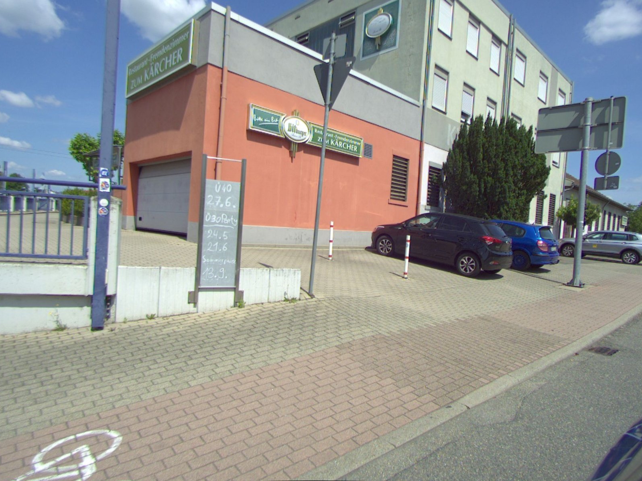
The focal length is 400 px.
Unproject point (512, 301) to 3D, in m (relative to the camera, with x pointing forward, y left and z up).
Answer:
(7.76, -3.71, -1.14)

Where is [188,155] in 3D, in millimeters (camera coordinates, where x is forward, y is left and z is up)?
(10068, 3360, 2089)

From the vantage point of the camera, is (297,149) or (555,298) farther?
(297,149)

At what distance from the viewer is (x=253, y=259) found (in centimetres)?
820

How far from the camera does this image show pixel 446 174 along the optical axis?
16.4 meters

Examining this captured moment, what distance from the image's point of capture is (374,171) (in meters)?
13.3

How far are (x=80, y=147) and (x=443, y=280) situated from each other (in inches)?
946

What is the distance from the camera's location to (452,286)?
850 centimetres

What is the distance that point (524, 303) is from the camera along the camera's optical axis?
7676 millimetres

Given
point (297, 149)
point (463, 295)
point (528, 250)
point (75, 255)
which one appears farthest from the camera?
point (528, 250)

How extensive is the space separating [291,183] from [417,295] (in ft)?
16.7

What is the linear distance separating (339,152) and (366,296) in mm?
6433

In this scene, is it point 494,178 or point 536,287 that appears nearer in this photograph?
point 536,287

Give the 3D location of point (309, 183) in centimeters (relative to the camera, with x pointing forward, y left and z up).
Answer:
(1133, 31, 157)

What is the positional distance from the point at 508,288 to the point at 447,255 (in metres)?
1.87

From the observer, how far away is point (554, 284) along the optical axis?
403 inches

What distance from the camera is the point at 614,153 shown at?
10.1 m

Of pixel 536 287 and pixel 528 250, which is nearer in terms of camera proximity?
pixel 536 287

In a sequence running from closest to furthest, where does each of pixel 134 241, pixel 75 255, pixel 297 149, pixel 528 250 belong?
1. pixel 75 255
2. pixel 134 241
3. pixel 297 149
4. pixel 528 250

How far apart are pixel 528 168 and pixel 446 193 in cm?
313

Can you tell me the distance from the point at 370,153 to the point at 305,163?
2.94m

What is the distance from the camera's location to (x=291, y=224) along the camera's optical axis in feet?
35.9

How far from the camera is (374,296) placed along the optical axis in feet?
22.2
